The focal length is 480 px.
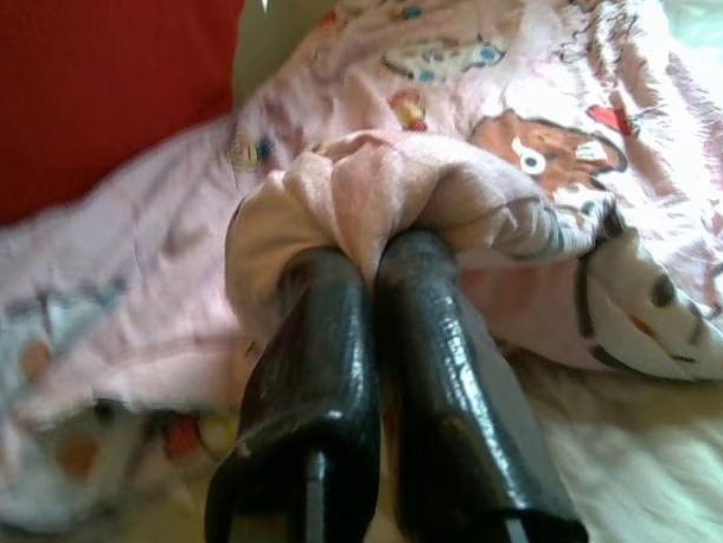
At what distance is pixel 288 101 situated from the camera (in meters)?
0.729

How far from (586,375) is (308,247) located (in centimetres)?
36.8

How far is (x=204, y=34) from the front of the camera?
60.7 centimetres

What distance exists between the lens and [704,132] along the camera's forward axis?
0.579 metres

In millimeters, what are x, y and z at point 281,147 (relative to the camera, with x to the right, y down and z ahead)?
(-112, -171, 649)

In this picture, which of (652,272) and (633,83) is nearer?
(652,272)

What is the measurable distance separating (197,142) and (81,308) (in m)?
0.309

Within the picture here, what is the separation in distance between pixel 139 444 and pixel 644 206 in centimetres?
53.5

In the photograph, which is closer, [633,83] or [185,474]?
[185,474]

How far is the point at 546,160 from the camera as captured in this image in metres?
0.583

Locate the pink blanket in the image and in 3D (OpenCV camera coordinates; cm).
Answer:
[537, 134], at (23.0, -18.0, 62.0)

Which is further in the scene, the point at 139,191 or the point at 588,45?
the point at 588,45

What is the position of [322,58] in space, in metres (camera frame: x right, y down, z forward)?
(-0.069, -0.374, 0.826)

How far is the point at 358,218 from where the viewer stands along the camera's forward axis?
88mm

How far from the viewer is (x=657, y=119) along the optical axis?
1.971 ft

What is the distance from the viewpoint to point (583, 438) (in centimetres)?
35.6

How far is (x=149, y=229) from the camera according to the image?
509 millimetres

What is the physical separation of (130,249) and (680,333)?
496 millimetres
